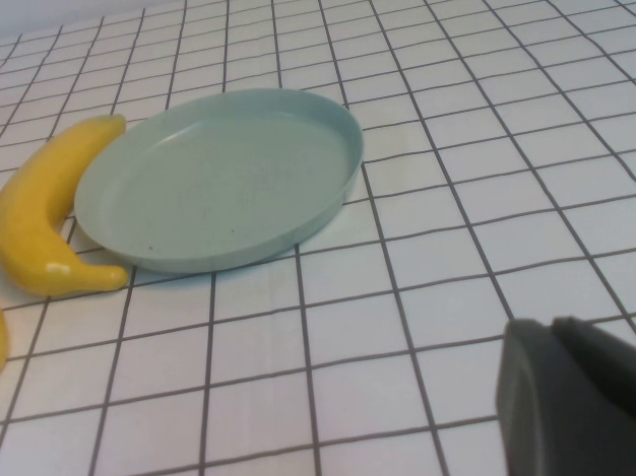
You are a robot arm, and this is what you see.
Input: Need the farther of point (206, 333) and point (335, 95) from the camera.
Output: point (335, 95)
Input: Estimate the camera's range to point (217, 164).
Output: approximately 0.437 meters
Input: From the camera, how far is point (302, 295)?
Output: approximately 0.327 meters
Input: Kindly provide the distance between point (480, 424) and point (206, 333).
Output: approximately 0.142 meters
Input: Depth reading at point (480, 424)?
Output: approximately 0.253 meters
Input: I want to know how far point (590, 300) is from the camera.
Output: approximately 0.296 meters
